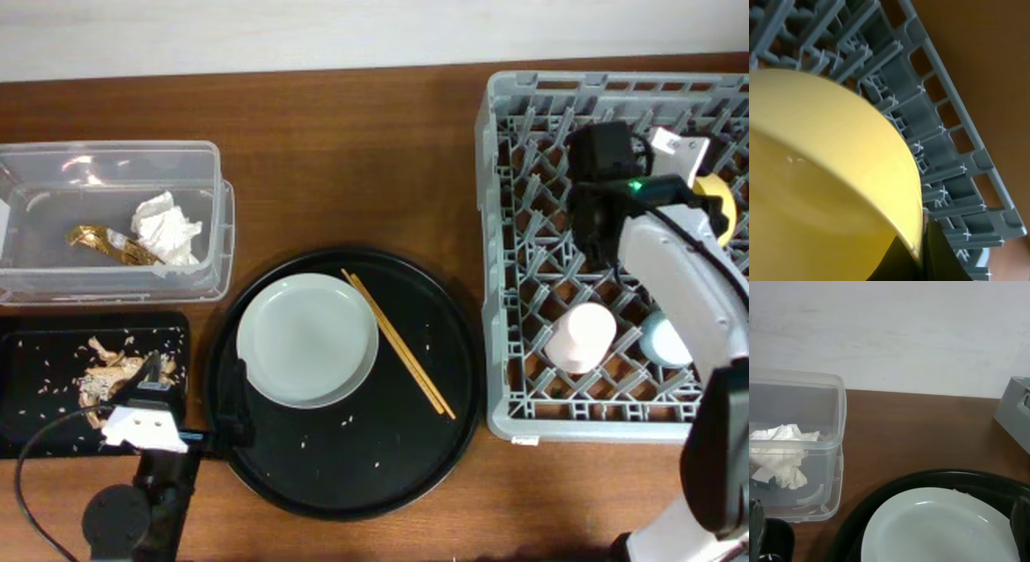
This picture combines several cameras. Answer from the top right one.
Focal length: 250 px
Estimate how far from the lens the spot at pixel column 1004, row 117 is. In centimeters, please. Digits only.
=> 40.8
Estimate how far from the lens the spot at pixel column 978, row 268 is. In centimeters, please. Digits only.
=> 29.1
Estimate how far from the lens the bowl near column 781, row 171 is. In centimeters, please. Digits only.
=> 14.0
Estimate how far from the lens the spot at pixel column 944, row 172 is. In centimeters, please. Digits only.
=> 32.8
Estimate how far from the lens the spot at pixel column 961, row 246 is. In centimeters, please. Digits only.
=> 34.0
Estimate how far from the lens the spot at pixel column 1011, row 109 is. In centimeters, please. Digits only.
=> 39.5
